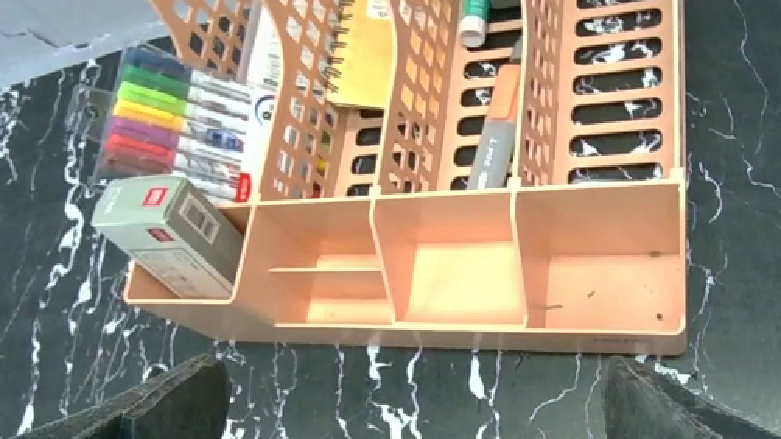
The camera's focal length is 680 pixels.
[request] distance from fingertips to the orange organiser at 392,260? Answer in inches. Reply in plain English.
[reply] Measured at the fingertips, my distance to the orange organiser at 392,260 is 9.8in.
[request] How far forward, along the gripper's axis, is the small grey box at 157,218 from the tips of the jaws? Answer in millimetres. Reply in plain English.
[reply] Ignoring sideways offset, the small grey box at 157,218 is ahead of the fingertips along the gripper's axis by 185mm.
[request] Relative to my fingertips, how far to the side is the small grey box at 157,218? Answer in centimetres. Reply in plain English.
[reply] The lateral move that lines the hand up with the small grey box at 157,218 is 14.6cm to the left.
